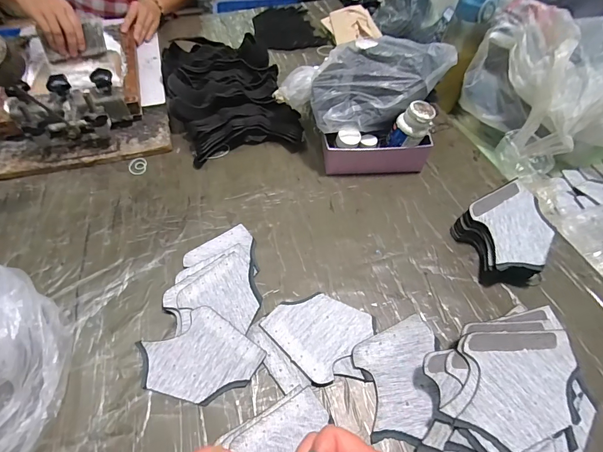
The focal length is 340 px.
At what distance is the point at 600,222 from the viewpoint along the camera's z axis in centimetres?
59.0

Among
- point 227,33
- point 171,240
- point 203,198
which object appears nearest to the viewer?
point 171,240

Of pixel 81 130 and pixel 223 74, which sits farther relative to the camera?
pixel 223 74

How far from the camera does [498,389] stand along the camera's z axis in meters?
0.373

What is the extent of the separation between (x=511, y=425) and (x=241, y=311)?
302mm

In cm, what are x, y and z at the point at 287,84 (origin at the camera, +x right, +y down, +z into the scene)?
(-2.5, -23.9, 58.0)

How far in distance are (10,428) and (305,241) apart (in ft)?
1.355

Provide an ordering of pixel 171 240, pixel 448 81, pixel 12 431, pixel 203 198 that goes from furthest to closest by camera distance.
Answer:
pixel 448 81 > pixel 203 198 > pixel 171 240 > pixel 12 431

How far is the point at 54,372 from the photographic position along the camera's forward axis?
0.357 meters

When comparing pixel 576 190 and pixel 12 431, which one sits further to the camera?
pixel 576 190

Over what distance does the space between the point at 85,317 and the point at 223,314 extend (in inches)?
7.22

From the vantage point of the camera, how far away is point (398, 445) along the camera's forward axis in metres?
0.362

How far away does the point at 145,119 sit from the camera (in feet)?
2.166

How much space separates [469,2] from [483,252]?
446 mm

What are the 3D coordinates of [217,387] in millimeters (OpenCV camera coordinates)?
(-97, 183, 381)

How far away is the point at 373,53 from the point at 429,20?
485 millimetres

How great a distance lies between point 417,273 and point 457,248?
7.8cm

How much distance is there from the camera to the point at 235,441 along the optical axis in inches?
13.42

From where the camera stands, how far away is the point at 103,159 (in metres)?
0.596

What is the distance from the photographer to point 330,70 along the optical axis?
0.552 metres

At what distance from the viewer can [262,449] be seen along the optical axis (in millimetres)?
340

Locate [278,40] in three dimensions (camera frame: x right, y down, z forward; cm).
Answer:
(-6.1, -46.8, 86.6)

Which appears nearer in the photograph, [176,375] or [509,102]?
[176,375]
